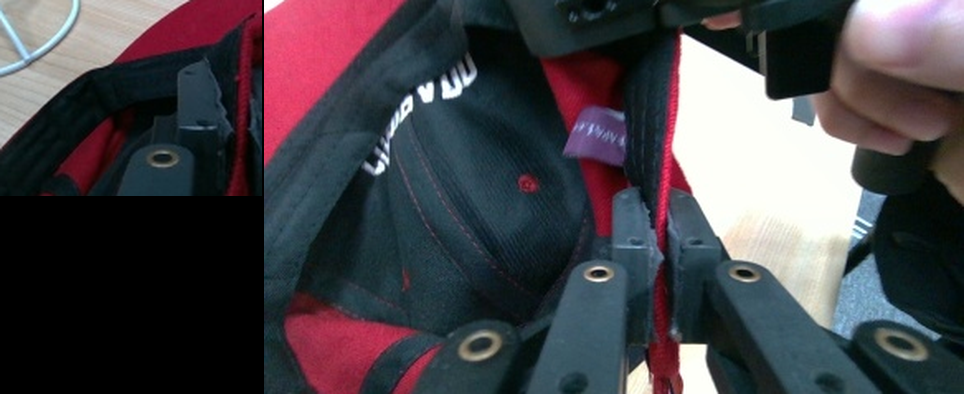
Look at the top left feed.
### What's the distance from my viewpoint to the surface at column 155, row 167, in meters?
roughly 0.07 m

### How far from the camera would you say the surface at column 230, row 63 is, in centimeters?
roughly 10 cm

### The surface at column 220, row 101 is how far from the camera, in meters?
roughly 0.09 m

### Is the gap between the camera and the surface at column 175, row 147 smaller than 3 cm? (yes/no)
no

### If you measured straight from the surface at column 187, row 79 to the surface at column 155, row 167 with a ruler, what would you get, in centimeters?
roughly 4 cm

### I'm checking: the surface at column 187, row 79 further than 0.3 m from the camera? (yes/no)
no

